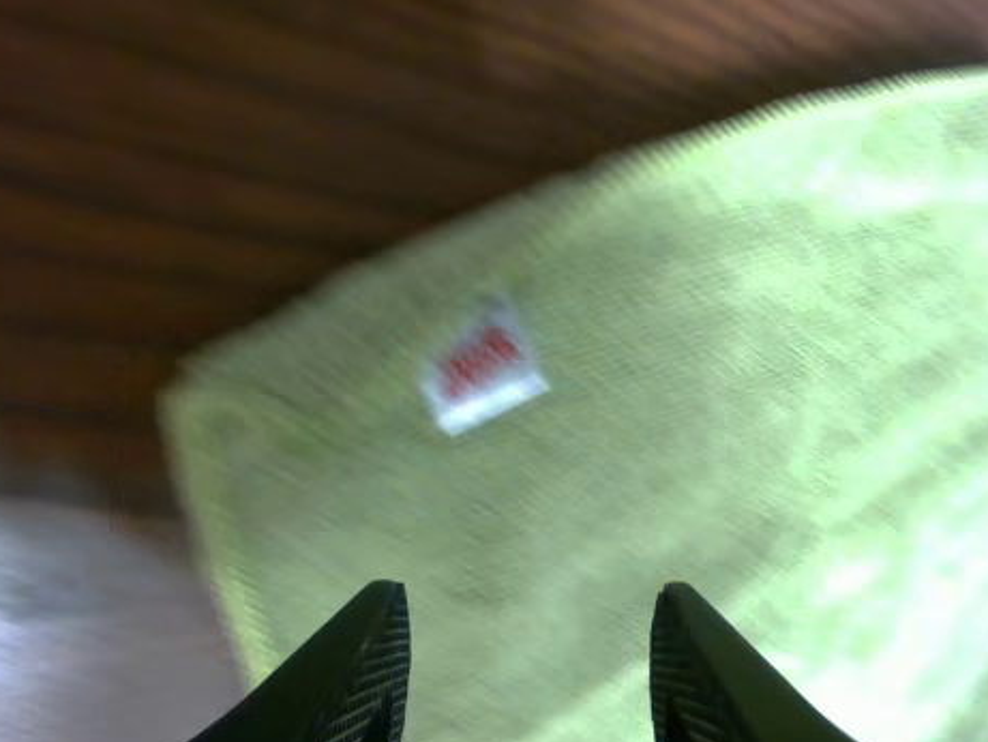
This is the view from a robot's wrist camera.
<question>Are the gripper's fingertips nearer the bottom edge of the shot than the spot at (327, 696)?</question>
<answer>No.</answer>
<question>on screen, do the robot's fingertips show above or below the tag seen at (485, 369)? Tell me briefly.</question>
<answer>In the frame, the robot's fingertips are below the tag seen at (485, 369).</answer>
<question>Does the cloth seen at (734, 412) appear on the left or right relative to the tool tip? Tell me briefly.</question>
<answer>The answer is right.</answer>
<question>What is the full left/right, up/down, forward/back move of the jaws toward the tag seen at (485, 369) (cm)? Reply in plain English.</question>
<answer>1 cm to the left, 1 cm up and 5 cm forward to reach the tag seen at (485, 369).</answer>
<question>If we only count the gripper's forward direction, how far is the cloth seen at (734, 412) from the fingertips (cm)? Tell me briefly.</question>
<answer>8 cm along the approach axis.</answer>
